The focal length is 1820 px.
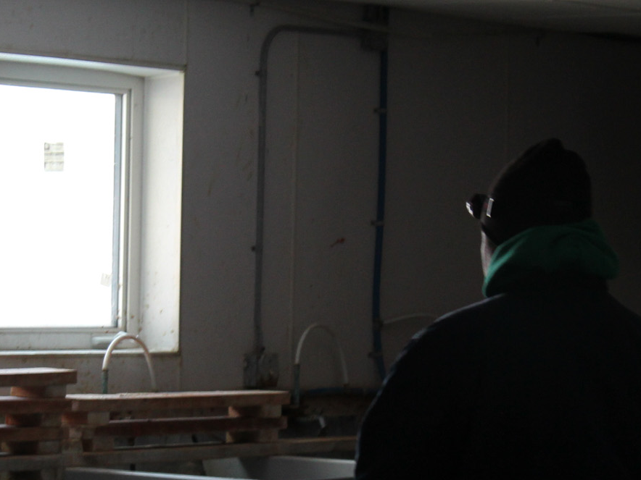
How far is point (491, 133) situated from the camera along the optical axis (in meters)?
8.33

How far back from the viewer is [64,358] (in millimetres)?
6888

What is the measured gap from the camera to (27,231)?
22.8 feet

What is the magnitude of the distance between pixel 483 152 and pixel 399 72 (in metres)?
0.64

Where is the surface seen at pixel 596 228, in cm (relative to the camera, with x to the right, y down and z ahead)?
(43, -2, 283)

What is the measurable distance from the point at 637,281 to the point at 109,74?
320cm

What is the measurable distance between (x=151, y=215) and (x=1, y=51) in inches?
39.3

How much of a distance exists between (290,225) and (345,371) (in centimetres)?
69

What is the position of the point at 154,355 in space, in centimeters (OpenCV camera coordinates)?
(-65, 45, 711)

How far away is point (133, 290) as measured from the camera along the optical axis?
23.7 ft

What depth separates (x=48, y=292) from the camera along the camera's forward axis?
7.01m

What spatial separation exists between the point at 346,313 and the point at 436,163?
0.84 meters

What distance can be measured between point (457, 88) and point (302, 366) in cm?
151

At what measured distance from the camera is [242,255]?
7376 millimetres

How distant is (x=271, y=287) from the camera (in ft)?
24.6

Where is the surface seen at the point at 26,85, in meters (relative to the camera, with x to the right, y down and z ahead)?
(-1.12, -0.59, 6.90)

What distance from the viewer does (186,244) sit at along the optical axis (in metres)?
7.18

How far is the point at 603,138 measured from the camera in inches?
352
